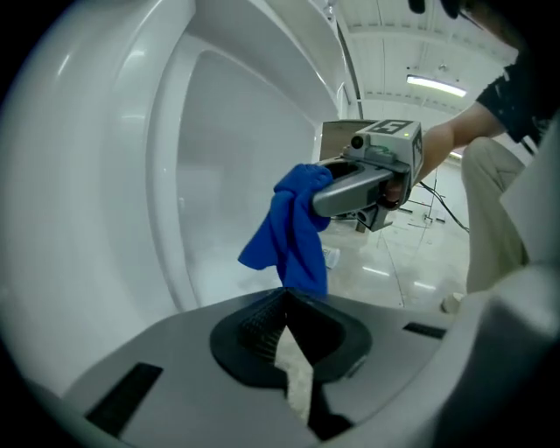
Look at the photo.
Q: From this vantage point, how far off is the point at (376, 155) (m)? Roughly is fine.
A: Roughly 0.13 meters.
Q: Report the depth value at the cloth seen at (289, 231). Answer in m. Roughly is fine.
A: Roughly 0.12 meters.
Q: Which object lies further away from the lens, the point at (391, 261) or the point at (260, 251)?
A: The point at (391, 261).
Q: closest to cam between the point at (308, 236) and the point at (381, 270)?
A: The point at (308, 236).
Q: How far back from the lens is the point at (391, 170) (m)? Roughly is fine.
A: Roughly 0.11 meters.
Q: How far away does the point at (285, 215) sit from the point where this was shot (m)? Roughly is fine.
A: Roughly 0.12 meters.
